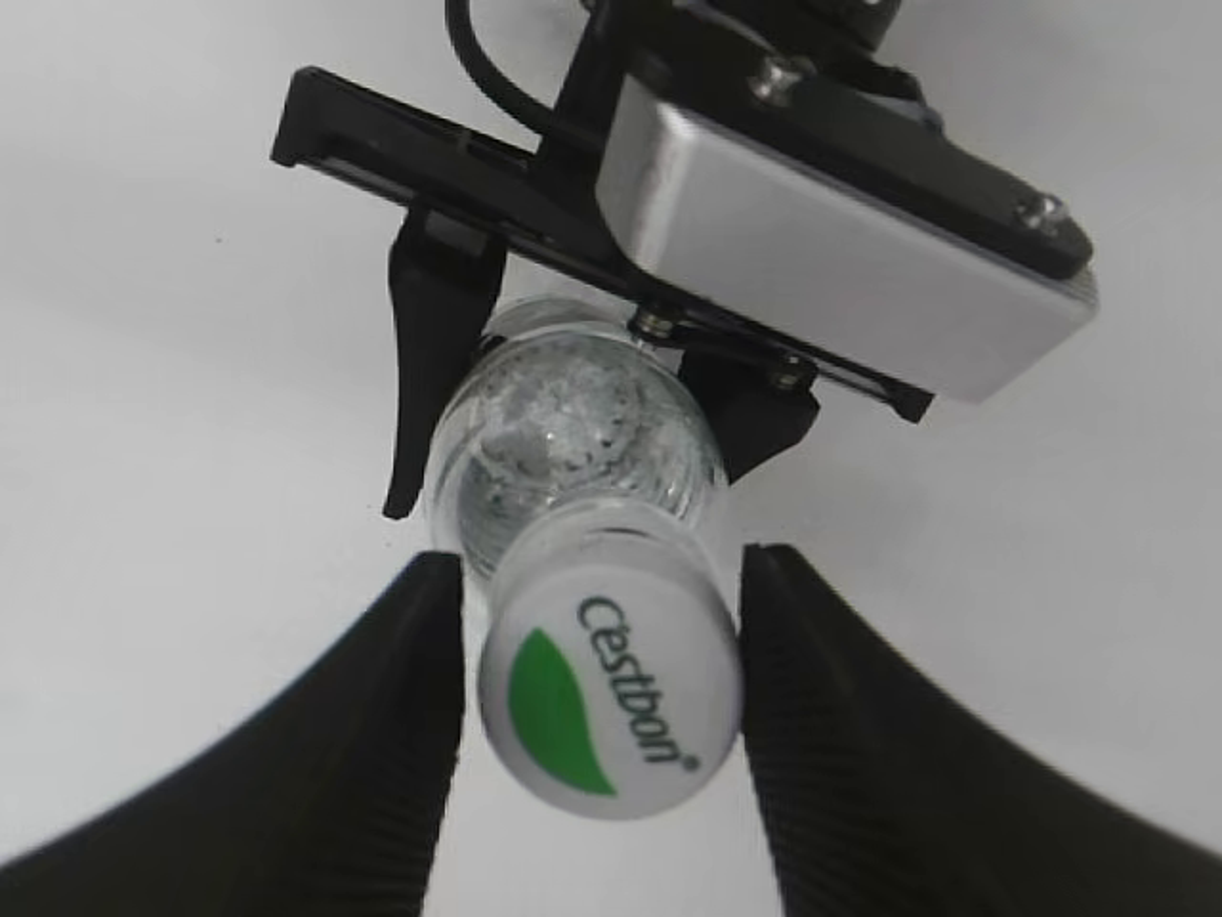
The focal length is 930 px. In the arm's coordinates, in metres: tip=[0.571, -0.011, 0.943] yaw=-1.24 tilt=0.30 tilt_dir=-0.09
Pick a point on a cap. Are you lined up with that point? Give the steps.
Cap: at (608, 703)
Where the gripper would land: (607, 619)
Gap right in the picture ≈ -0.003 m
Gap up in the picture ≈ -0.004 m
Picture right, in the arm's axes = (cos(yaw), sin(yaw)) = (cos(-1.24), sin(-1.24)) = (0.325, -0.946)
Picture up, in the arm's axes = (-sin(yaw), cos(yaw)) = (0.946, 0.325)
Move = gap right × picture right + gap up × picture up = -0.003 × (0.325, -0.946) + (-0.004) × (0.946, 0.325) = (-0.005, 0.002) m
New position = tip + move = (0.571, -0.011) + (-0.005, 0.002) = (0.566, -0.009) m
Length of the move = √((-0.005)² + 0.002²) = 0.005 m
Lined up (within 0.02 m)? 0.005 < 0.02, so yes
